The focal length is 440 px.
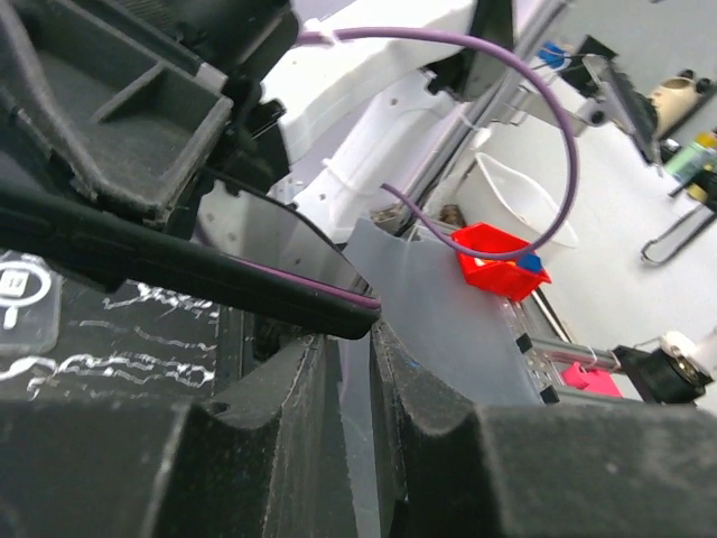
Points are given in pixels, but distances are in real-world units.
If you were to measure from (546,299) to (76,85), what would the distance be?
276.2 cm

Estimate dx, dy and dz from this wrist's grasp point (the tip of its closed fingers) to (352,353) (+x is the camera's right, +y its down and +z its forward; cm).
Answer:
(0.5, 9.1, 44.2)

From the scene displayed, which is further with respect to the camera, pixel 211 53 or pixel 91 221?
pixel 211 53

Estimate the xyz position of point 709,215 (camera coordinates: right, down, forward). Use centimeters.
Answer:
(163.8, -25.9, 197.4)

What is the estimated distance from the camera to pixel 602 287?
2319mm

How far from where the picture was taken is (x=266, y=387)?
8.4 cm

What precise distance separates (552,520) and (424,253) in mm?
839

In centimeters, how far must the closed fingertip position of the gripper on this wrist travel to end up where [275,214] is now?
4.8

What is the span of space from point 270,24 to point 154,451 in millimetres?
234

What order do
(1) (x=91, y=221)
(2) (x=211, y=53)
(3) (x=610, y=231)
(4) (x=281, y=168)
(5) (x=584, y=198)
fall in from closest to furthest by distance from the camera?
(1) (x=91, y=221), (2) (x=211, y=53), (4) (x=281, y=168), (3) (x=610, y=231), (5) (x=584, y=198)

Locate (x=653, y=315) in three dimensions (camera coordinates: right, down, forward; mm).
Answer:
(1461, 206, 2089)

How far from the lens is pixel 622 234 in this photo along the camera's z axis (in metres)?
2.28

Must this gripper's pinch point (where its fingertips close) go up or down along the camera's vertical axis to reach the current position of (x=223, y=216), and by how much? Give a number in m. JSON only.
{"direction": "up", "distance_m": 0.037}

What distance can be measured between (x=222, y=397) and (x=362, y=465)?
1.474 ft

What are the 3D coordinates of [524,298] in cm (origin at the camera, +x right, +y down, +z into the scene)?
(37.0, 5.5, 92.9)

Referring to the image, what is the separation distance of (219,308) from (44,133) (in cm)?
46.4

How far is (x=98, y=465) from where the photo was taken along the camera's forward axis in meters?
0.03

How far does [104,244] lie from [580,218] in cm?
278.1

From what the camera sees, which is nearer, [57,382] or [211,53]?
[211,53]

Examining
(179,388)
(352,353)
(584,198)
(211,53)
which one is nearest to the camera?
(211,53)

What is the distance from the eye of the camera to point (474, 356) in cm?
71.3

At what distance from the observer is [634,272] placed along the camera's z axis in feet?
7.20

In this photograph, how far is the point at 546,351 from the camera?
0.80 meters

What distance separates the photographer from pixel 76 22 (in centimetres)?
12.6

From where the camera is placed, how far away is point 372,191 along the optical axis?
0.46 m

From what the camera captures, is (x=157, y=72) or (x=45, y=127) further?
(x=157, y=72)

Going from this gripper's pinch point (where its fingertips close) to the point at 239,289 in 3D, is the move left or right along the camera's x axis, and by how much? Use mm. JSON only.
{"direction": "left", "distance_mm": 22}
